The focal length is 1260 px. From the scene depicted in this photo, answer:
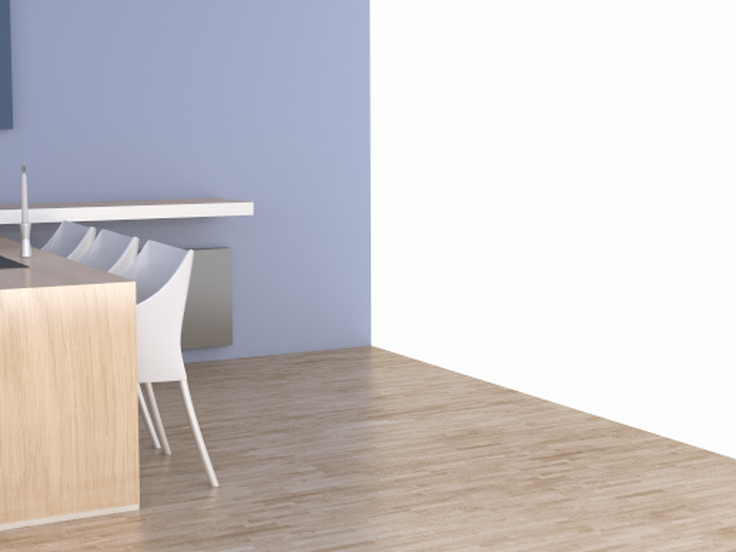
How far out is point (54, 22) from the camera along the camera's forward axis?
6020 mm

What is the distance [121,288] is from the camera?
3892 mm

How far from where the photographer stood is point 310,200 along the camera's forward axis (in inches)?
265

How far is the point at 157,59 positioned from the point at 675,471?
3.33m

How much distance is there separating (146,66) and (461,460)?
279 cm

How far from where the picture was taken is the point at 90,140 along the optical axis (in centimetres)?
616

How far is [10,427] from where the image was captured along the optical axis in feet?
12.4

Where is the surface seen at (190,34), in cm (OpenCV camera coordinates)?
(-89, -121, 634)

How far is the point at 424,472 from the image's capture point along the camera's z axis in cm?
439

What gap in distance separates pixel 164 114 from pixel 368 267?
142 centimetres

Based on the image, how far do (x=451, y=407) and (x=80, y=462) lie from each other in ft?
6.48

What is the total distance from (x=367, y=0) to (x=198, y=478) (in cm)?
332

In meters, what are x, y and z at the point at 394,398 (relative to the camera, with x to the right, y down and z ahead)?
(0.12, 0.54, 5.61)

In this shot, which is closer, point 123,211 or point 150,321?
point 150,321

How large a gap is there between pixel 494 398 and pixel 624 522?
1798 millimetres

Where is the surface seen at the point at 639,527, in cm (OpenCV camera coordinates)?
(81, 75, 378)

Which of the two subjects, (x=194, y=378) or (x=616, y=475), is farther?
(x=194, y=378)

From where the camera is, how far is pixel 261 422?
516cm

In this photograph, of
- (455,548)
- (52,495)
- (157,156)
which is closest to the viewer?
(455,548)

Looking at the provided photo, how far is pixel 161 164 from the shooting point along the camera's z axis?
249 inches

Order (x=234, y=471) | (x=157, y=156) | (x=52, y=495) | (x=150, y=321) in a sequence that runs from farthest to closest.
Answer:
(x=157, y=156), (x=234, y=471), (x=150, y=321), (x=52, y=495)

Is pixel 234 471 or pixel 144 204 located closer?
pixel 234 471

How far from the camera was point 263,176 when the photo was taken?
6.60 metres
